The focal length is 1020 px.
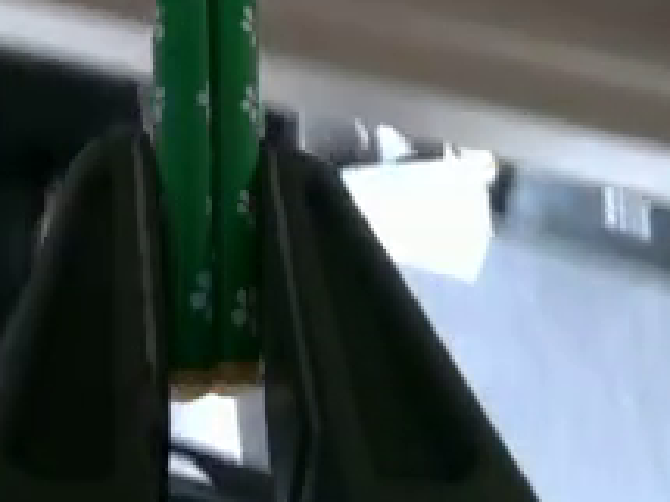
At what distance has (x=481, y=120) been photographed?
1.270ft

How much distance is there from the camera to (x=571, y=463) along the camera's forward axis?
42.07 inches

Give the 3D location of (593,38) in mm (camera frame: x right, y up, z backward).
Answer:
(110, 94, -474)

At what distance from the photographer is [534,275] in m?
0.958

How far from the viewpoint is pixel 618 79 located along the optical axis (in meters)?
0.424

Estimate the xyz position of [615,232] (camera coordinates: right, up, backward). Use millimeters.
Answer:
(227, 17, -914)

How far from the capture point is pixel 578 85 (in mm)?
413

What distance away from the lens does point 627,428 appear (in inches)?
41.28

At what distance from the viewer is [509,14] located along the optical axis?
48.1 cm

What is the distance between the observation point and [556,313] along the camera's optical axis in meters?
0.976

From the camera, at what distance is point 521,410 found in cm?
103.8
